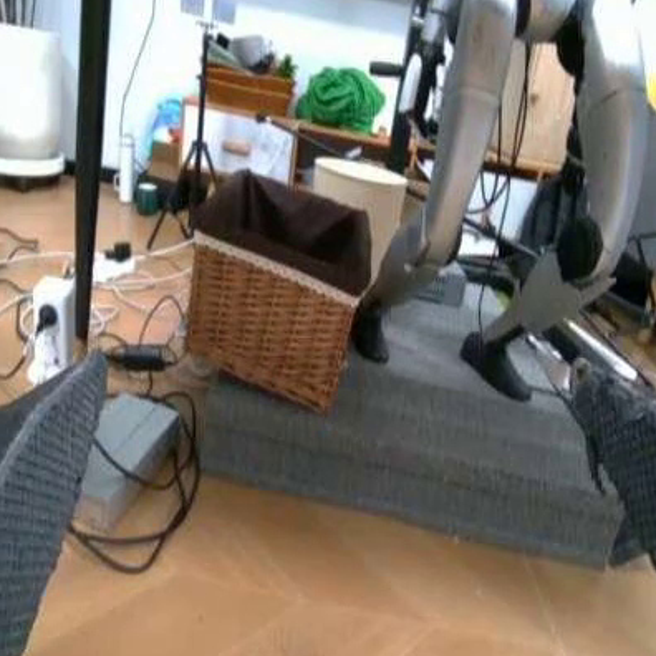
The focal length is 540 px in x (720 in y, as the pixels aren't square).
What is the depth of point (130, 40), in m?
2.450
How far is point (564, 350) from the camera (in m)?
1.462
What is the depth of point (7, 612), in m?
0.080
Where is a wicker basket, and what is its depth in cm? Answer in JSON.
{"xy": [269, 320], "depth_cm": 96.4}
